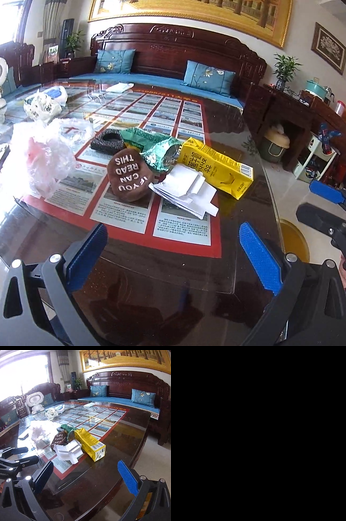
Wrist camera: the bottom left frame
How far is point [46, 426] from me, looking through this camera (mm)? 352 mm.
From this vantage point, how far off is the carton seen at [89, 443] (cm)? 22.4 cm.
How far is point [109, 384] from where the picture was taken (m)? 1.597 m.
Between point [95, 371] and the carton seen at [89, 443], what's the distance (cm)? 233.5 cm.
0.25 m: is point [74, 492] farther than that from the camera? No.
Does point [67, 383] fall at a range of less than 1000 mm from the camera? No.
